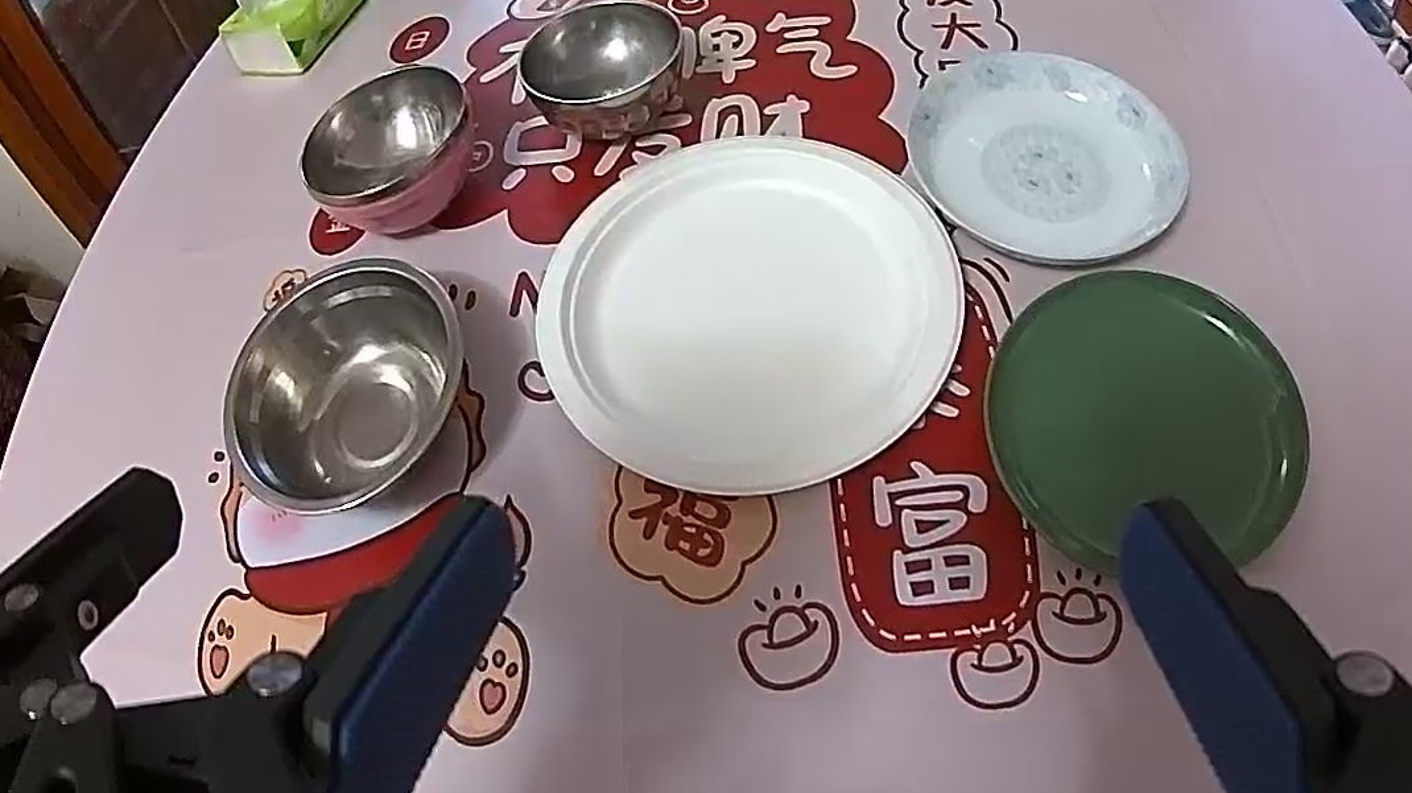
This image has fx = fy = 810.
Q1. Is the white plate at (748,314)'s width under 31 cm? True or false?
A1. true

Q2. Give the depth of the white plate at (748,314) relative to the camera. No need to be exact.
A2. 44 cm, roughly.

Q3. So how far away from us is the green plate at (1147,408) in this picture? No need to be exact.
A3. Close to 39 cm.

